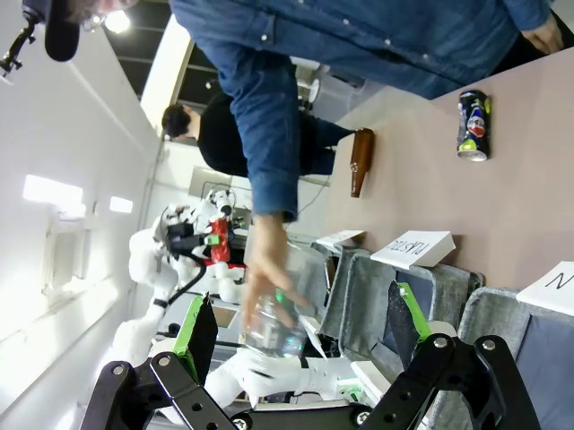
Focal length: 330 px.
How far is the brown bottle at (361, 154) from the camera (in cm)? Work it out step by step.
Physical size ≈ 19.3 cm
Opposite edges: (355, 197), (366, 129)
Apparent size = √((366 − 355)² + (197 − 129)²) = 69 px
Depth = focal length × physical size / apparent size = 330 × 19.3 / 69 = 92.3 cm
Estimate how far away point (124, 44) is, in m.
4.680
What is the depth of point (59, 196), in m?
2.260
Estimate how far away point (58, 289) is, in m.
2.375
